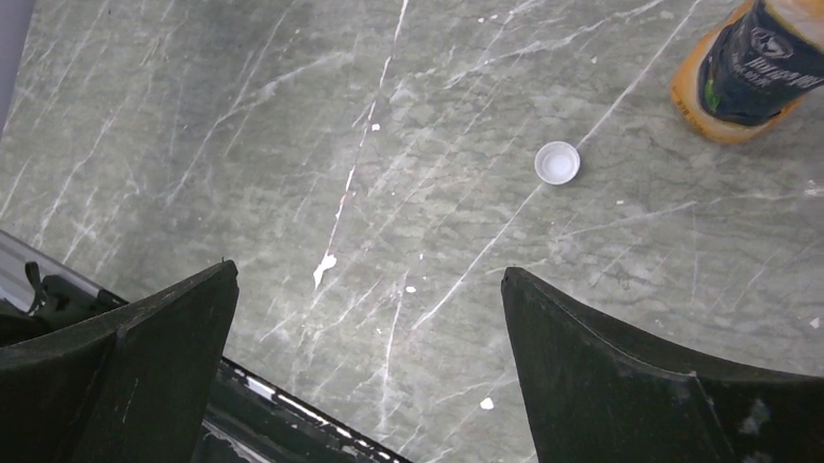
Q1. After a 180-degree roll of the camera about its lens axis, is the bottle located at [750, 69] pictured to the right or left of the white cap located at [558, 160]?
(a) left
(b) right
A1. a

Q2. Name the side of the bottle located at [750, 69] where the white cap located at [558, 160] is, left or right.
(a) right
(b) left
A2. b

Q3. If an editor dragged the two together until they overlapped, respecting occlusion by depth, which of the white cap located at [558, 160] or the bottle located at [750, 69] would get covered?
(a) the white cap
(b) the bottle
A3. a

